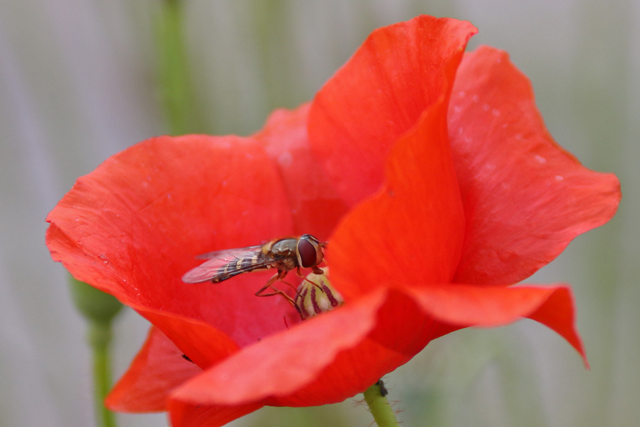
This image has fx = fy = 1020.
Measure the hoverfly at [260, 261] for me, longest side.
1.0 cm
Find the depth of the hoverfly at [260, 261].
7.4 cm
